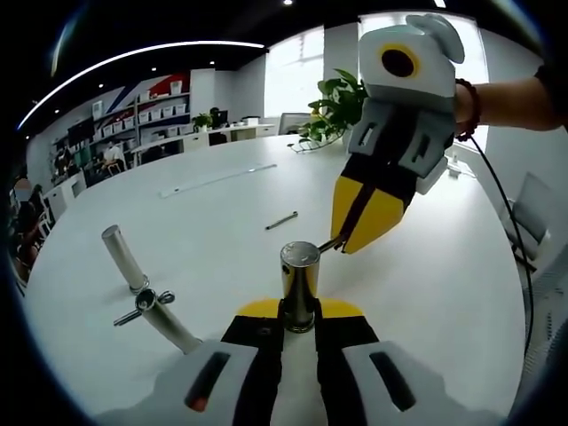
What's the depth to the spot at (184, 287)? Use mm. 139
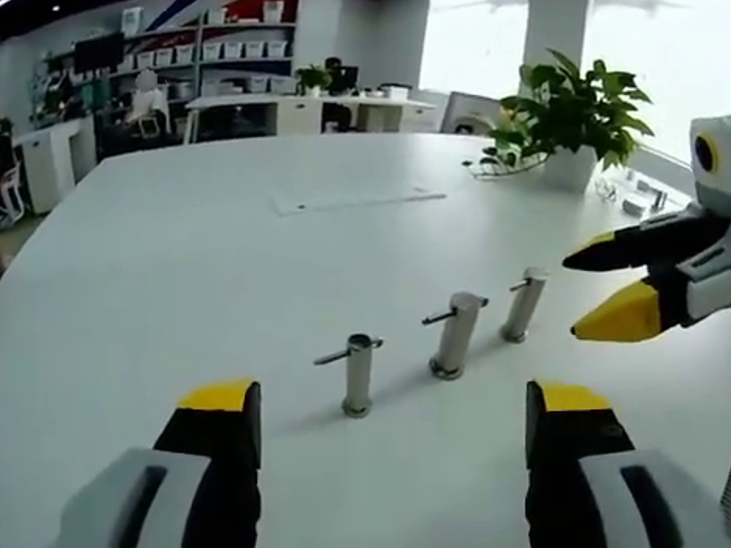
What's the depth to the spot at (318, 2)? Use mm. 3843
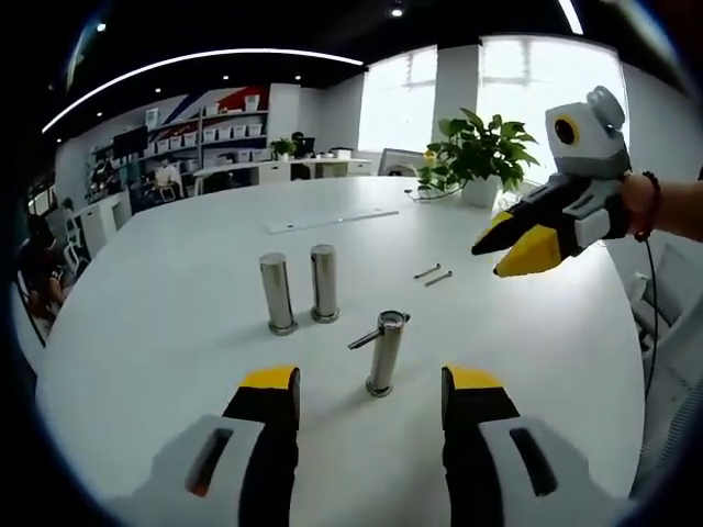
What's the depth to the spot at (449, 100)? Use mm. 2172
